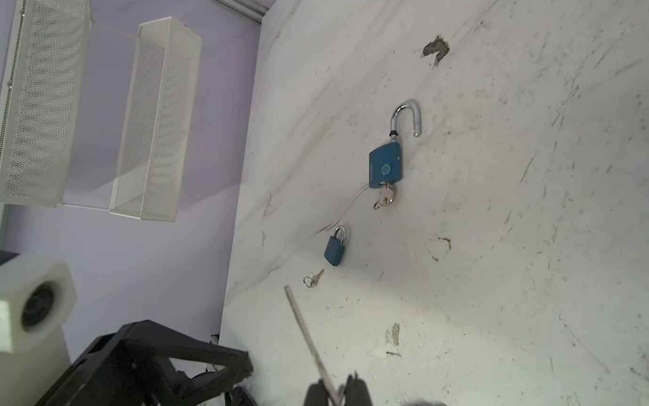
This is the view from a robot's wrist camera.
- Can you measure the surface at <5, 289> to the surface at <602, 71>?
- Looks like 31.6 centimetres.
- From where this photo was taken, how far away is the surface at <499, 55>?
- It's about 24.0 centimetres away.
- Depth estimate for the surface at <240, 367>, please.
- Looks like 19.9 centimetres.
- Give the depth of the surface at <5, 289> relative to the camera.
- That's 13.4 centimetres.
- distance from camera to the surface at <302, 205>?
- Roughly 46.4 centimetres.
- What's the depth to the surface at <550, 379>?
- Close to 17.9 centimetres.
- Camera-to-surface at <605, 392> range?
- Roughly 15.9 centimetres.
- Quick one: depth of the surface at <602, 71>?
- 18.4 centimetres, roughly.
